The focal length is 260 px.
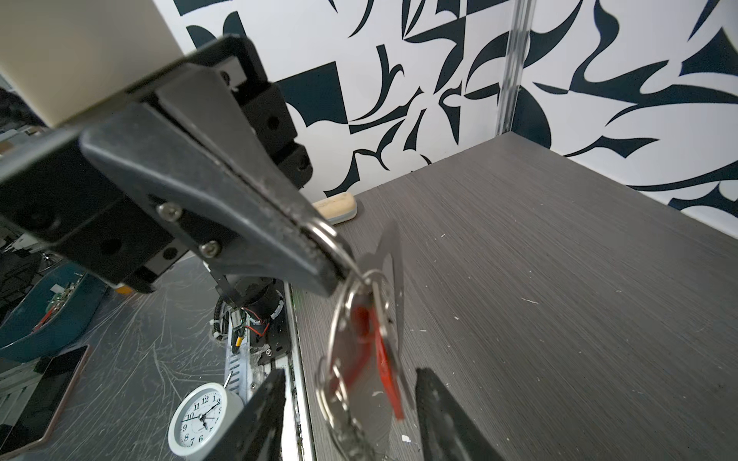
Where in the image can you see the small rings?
[339, 315]

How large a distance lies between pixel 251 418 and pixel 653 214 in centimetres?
70.9

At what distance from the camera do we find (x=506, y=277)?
44.6 centimetres

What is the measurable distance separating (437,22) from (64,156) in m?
0.744

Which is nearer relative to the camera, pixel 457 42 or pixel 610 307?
pixel 610 307

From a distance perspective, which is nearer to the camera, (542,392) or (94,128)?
(94,128)

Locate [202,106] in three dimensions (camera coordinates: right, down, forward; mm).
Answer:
(-47, -37, 80)

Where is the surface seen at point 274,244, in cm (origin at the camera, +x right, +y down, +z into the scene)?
(-2.0, 0.3, 6.5)

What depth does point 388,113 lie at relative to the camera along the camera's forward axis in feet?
2.264

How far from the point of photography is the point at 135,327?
550mm

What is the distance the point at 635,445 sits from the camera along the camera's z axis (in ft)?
0.913

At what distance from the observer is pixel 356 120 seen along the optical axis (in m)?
0.677

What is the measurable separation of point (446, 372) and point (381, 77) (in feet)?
2.006

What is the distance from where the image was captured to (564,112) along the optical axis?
0.626 meters

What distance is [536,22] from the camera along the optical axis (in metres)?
0.622

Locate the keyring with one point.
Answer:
[395, 256]

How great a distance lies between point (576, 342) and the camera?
35.6 centimetres

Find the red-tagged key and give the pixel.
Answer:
(380, 346)

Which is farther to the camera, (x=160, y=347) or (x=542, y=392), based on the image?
(x=160, y=347)

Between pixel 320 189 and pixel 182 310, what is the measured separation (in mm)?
438
